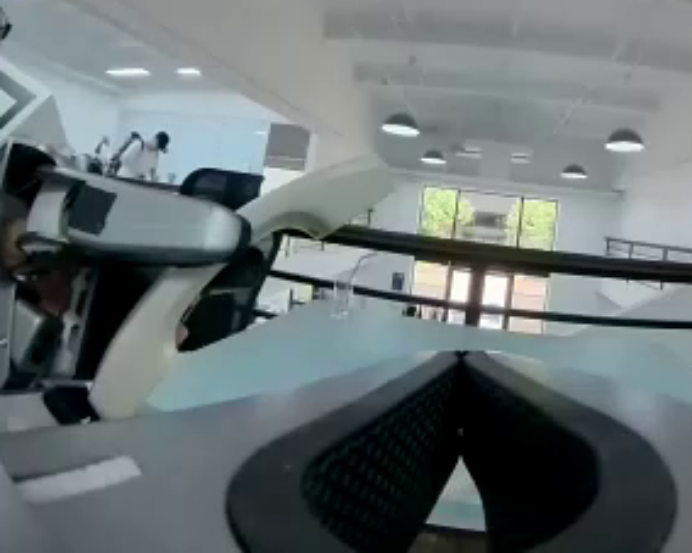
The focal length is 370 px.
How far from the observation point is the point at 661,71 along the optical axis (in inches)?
128.90

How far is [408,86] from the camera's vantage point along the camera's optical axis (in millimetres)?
5664

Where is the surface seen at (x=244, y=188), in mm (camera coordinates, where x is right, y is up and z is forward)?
(-378, 306, 1359)

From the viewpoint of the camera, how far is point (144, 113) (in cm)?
616.0

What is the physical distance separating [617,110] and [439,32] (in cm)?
345.7

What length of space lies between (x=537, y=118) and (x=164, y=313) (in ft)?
22.588

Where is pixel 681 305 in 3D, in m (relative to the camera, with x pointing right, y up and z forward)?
(2.446, -0.389, 2.089)

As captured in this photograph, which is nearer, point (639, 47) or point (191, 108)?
point (639, 47)

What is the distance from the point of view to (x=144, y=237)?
0.521ft

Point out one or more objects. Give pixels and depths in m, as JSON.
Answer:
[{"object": "railing", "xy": [654, 269], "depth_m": 1.032}]

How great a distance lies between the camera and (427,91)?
5.821 metres

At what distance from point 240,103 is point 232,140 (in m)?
0.602

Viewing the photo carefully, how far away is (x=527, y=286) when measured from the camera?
7.271m

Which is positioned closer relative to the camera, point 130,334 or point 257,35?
point 130,334

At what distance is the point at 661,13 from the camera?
2.334m

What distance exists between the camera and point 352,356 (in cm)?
91.1

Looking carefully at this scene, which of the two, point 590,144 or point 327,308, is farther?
point 590,144

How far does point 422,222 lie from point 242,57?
13.422 ft
